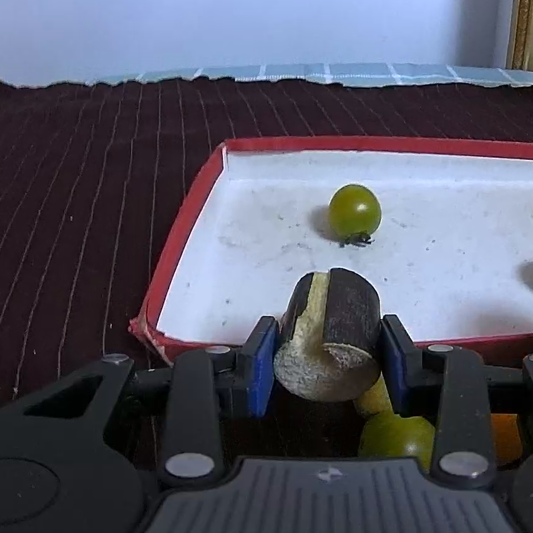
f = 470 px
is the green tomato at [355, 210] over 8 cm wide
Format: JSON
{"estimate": false}

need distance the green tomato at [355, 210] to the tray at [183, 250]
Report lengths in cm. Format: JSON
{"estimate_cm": 10.5}

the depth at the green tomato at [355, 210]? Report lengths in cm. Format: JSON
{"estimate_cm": 28.5}

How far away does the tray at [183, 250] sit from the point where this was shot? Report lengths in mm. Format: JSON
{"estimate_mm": 258}

